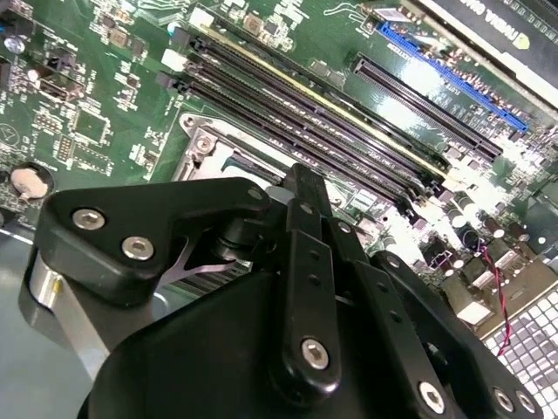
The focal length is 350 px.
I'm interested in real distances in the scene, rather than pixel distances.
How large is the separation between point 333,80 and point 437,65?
47mm

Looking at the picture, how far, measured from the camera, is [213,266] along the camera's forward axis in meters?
0.109

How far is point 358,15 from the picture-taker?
0.155m

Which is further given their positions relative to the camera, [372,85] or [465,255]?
[465,255]

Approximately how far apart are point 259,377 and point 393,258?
0.077 meters

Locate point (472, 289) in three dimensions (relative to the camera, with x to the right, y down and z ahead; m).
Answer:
(0.122, 0.052, 0.215)

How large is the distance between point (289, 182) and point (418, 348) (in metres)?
0.089

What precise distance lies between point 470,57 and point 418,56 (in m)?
0.064

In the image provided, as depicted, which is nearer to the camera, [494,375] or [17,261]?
[494,375]

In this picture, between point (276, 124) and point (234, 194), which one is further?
point (276, 124)

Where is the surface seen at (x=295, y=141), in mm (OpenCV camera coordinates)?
(9, -34, 183)

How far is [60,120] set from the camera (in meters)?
0.186

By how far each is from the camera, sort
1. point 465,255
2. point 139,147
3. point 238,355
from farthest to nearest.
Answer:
point 465,255, point 139,147, point 238,355

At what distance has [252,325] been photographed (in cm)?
7.4

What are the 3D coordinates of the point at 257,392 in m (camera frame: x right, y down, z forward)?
(-0.004, 0.033, 0.061)

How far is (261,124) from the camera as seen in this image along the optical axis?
179 millimetres

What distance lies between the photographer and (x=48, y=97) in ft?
0.589

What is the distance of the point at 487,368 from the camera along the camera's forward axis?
3.46 inches

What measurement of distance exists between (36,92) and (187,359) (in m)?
0.183

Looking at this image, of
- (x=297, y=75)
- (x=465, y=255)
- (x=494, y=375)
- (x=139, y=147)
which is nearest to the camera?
(x=494, y=375)

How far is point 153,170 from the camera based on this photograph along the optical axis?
0.653 feet

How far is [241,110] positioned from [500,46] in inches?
4.43

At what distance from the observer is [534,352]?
24.1 centimetres
